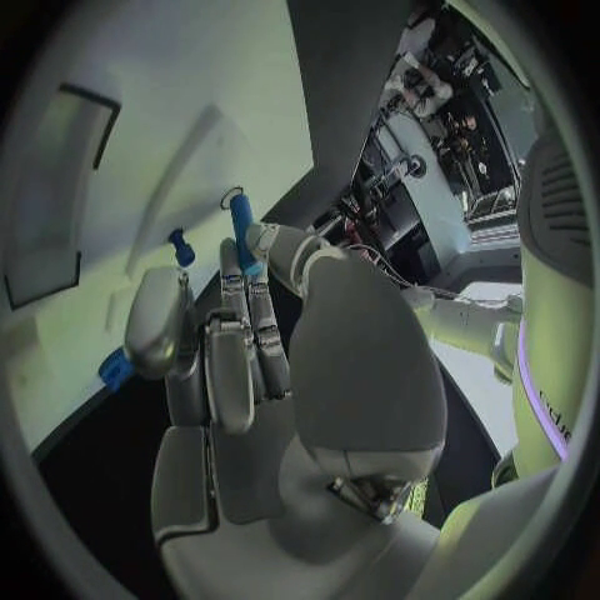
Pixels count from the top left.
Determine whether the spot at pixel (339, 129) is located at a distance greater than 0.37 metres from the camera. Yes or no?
no
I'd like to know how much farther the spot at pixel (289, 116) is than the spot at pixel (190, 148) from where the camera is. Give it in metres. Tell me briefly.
0.034 metres farther.
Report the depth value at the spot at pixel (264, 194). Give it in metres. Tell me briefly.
Looks like 0.171 metres.
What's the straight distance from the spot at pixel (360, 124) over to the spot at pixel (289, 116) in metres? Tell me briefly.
They're about 0.148 metres apart.
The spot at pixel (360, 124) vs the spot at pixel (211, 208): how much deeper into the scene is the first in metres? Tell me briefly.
The spot at pixel (360, 124) is farther by 0.058 metres.
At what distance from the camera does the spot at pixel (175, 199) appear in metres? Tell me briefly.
Close to 0.080 metres.
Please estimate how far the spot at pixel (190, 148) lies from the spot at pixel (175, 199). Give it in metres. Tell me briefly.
It's about 0.028 metres.
